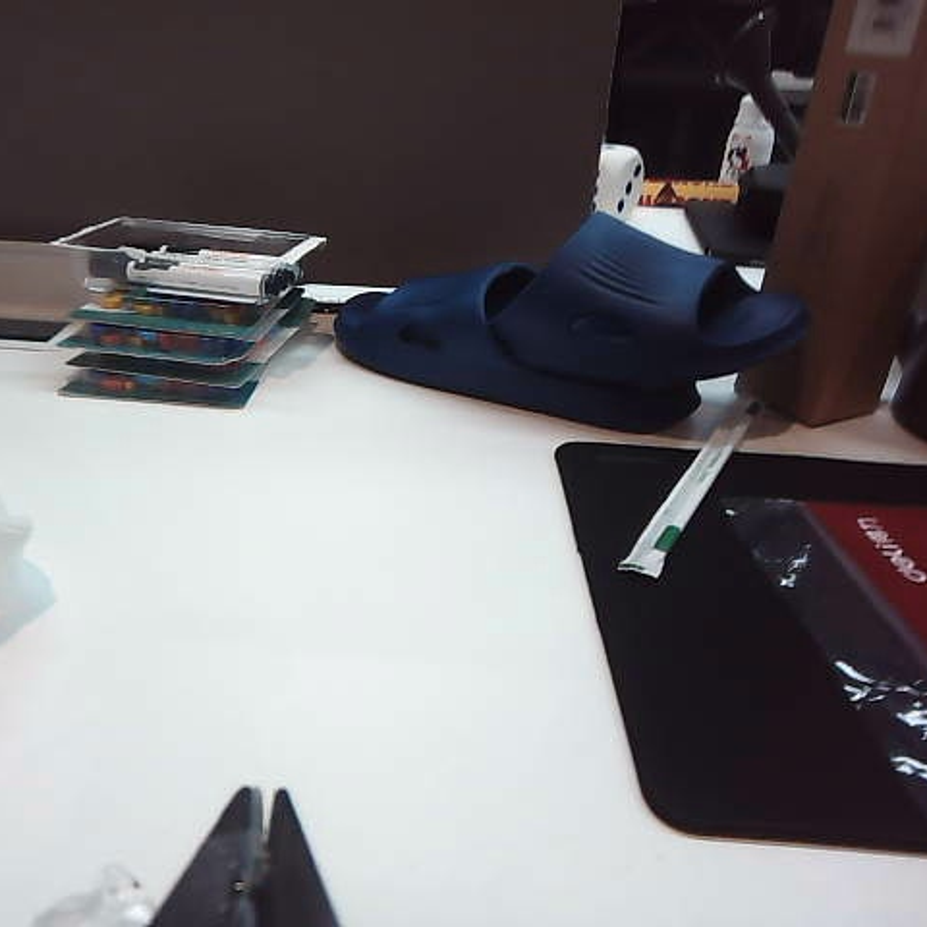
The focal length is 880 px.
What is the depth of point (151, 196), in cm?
74.9
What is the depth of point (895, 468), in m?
0.52
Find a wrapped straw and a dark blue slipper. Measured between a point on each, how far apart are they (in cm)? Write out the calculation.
Wrapped straw: pixel (690, 499), depth ≈ 46.6 cm
Dark blue slipper: pixel (584, 319), depth ≈ 54.6 cm
Offset in the image plane ≈ 11.3 cm
Depth offset = 54.6 - 46.6 = 8.0 cm
Total distance = √(offset in the image plane² + depth offset²) = √(11.3² + 8.0²) = 13.8 cm
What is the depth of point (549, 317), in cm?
55.8
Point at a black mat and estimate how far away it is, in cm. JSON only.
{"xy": [719, 657], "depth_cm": 36.2}
